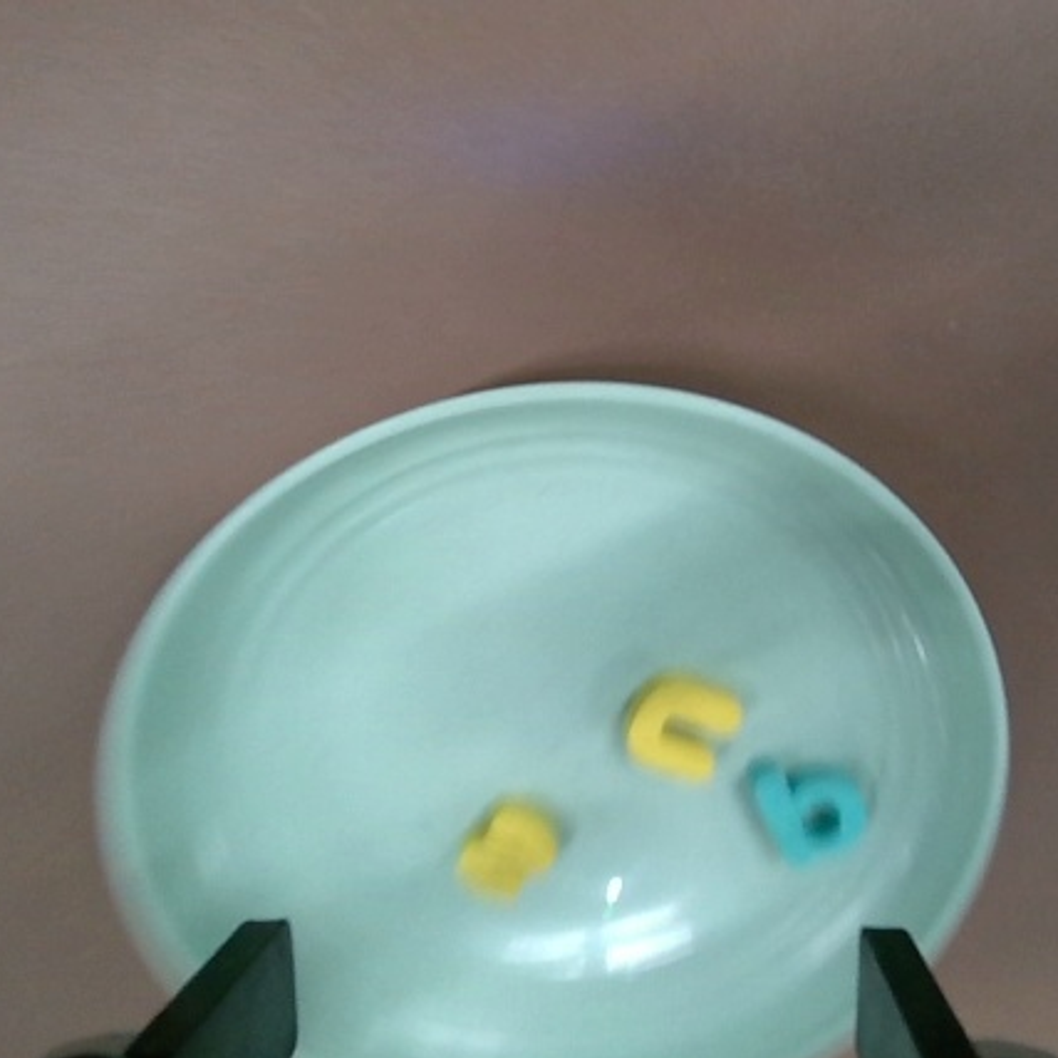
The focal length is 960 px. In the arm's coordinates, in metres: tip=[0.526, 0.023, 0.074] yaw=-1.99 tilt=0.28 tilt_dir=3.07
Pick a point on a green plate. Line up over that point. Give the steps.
Green plate: pixel (558, 744)
Going straight down, the gripper lands at: (570, 736)
Error right in the image ≈ -0.002 m
Error up in the image ≈ -0.002 m
Image right, in the arm's axes = (cos(yaw), sin(yaw)) = (cos(-1.99), sin(-1.99)) = (-0.407, -0.913)
Image up, in the arm's axes = (-sin(yaw), cos(yaw)) = (0.913, -0.407)
Move = error right * image right + error up * image up = -0.002 * (-0.407, -0.913) + (-0.002) * (0.913, -0.407) = (-0.001, 0.003) m
Goal = tip + move = (0.526, 0.023) + (-0.001, 0.003) = (0.525, 0.026) m
Length of the move = sqrt((-0.001)^2 + 0.003^2) = 0.003 m
Already lined up (within 0.02 m)? 0.003 < 0.02, so yes
